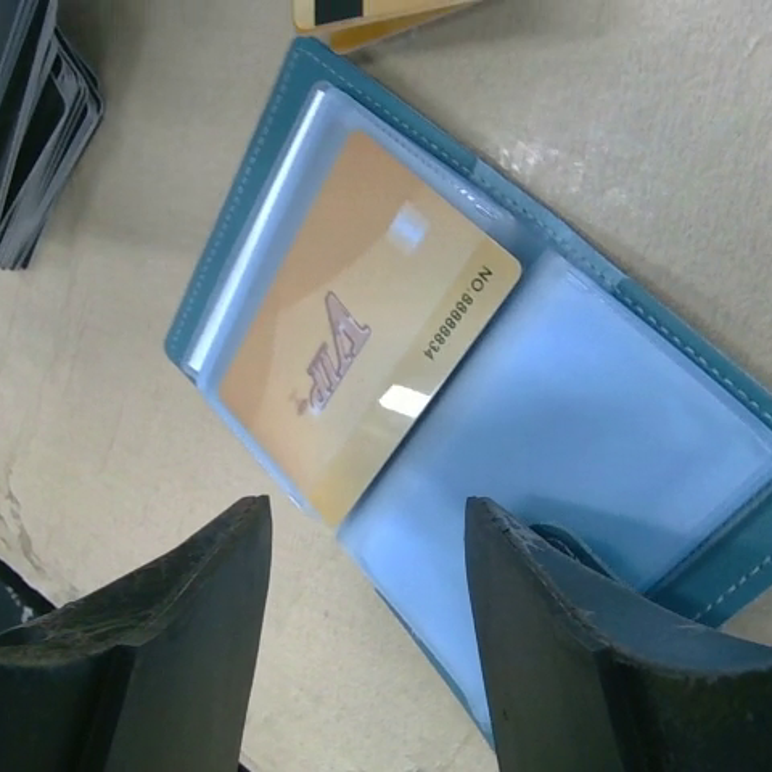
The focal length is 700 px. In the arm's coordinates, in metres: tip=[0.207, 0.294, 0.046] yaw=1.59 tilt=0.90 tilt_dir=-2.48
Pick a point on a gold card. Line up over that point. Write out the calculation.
Gold card: pixel (396, 280)
Where the gripper would land: (423, 495)
Offset right in the picture ≈ -0.006 m
Offset up in the picture ≈ 0.050 m
Picture right, in the arm's axes = (cos(yaw), sin(yaw)) = (cos(1.59), sin(1.59)) = (-0.019, 1.000)
Picture up, in the arm's axes = (-sin(yaw), cos(yaw)) = (-1.000, -0.019)
Move = offset right × picture right + offset up × picture up = -0.006 × (-0.019, 1.000) + 0.050 × (-1.000, -0.019) = (-0.050, -0.007) m
New position = tip + move = (0.207, 0.294) + (-0.050, -0.007) = (0.157, 0.287) m
Length of the move = √((-0.050)² + (-0.007)²) = 0.050 m
Lined up to begin with (within 0.02 m)? 0.050 ≥ 0.02, so no
